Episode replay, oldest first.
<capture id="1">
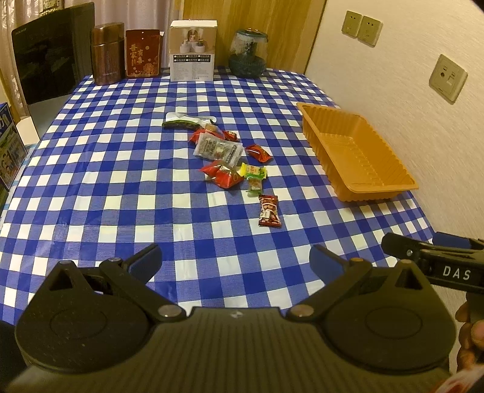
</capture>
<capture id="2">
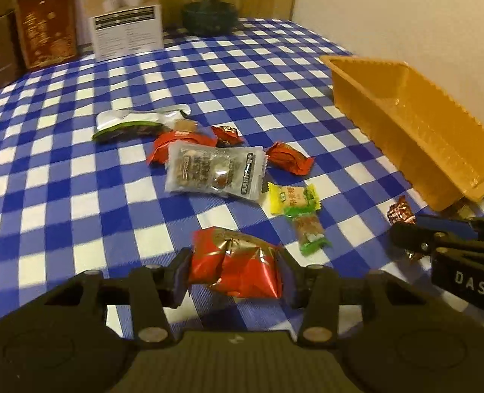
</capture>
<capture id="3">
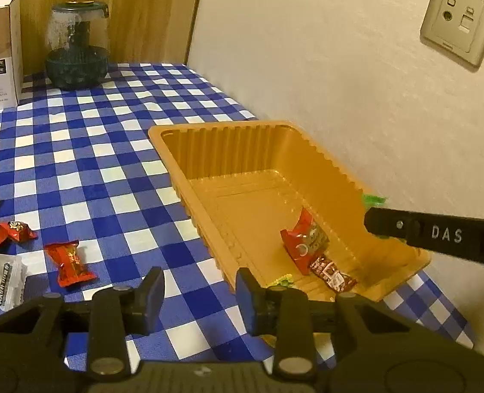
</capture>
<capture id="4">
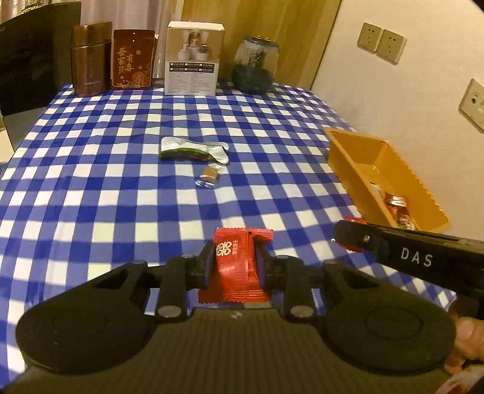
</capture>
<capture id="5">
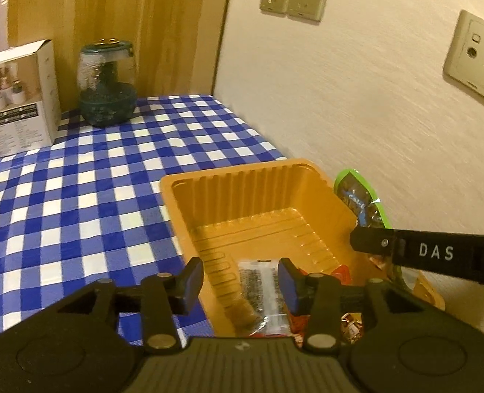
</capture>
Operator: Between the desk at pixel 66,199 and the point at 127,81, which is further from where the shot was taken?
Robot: point at 127,81
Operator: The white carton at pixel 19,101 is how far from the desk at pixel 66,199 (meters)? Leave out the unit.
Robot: 0.213
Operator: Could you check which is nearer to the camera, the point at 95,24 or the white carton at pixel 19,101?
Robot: white carton at pixel 19,101
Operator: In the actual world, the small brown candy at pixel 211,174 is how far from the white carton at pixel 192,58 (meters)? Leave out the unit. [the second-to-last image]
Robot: 0.325
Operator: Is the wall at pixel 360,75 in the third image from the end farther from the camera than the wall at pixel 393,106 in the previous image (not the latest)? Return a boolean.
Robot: False
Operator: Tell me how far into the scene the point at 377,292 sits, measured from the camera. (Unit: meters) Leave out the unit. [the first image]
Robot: 0.061
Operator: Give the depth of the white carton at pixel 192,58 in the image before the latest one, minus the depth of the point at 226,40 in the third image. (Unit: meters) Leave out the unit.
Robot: -0.137
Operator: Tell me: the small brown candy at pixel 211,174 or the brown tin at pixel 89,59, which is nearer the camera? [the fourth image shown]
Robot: small brown candy
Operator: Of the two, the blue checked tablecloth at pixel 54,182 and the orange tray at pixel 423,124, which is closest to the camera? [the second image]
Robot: blue checked tablecloth
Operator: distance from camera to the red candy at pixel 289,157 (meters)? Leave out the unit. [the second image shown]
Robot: 0.268
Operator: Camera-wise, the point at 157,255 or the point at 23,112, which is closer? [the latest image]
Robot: point at 157,255
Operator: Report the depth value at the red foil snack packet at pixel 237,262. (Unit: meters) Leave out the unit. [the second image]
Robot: 0.138
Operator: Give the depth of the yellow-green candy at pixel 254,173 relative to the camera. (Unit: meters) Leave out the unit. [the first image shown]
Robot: 0.380
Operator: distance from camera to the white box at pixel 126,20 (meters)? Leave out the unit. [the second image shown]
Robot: 0.390
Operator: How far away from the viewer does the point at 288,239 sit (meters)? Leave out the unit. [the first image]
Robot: 0.316
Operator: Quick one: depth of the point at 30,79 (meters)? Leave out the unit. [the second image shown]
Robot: 0.375
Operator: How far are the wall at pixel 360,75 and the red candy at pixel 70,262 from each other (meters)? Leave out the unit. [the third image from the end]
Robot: 0.409
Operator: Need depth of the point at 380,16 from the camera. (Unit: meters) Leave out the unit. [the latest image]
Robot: 0.265
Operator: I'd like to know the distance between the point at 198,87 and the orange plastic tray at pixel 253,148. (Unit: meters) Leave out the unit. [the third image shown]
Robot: 0.285
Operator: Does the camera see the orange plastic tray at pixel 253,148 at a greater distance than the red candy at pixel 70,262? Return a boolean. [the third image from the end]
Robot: True
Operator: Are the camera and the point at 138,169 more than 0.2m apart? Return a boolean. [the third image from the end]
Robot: True
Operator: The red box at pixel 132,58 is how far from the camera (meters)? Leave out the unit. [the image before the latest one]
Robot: 0.446
